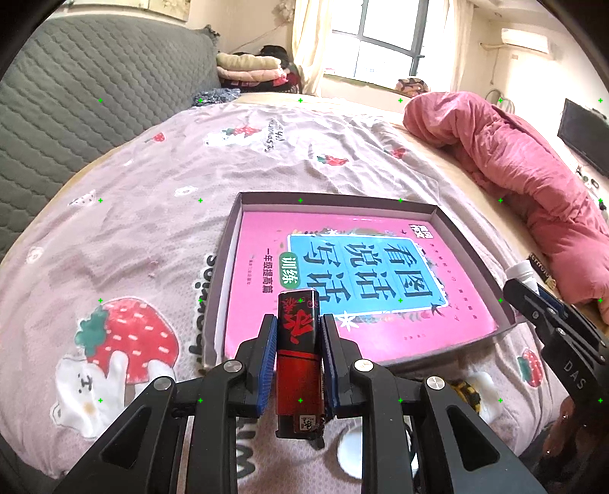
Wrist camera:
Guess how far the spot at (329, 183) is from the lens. About 39.1 cm.
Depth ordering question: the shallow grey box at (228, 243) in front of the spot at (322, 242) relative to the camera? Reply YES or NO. YES.
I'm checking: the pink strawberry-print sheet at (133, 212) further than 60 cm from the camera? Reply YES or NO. NO.
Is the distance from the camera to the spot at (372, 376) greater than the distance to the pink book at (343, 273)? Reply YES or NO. NO.
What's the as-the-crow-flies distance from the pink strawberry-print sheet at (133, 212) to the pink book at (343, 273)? About 29.9 cm.
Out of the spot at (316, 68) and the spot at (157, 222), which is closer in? The spot at (157, 222).
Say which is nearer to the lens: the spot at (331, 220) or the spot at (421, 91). The spot at (331, 220).
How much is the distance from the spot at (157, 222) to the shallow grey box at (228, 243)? About 12.4 cm.
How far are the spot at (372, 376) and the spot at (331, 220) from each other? About 25.8 cm.
